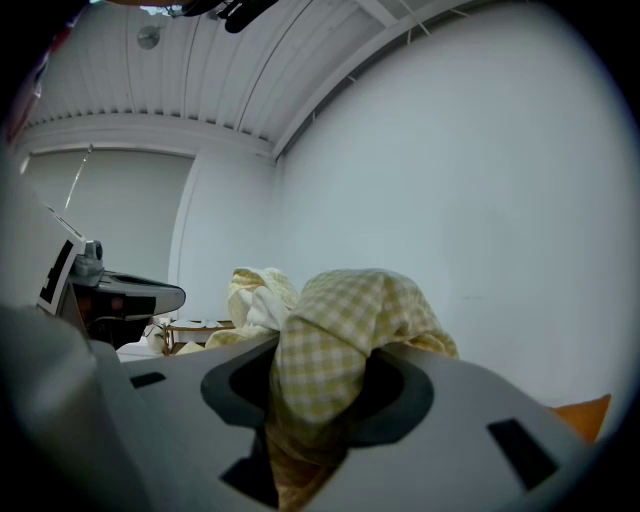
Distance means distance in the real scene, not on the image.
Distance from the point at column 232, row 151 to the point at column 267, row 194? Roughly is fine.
around 71 centimeters
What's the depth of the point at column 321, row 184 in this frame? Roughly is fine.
around 106 centimeters
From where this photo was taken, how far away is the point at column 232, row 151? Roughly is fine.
around 146 centimeters
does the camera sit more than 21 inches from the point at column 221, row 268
yes
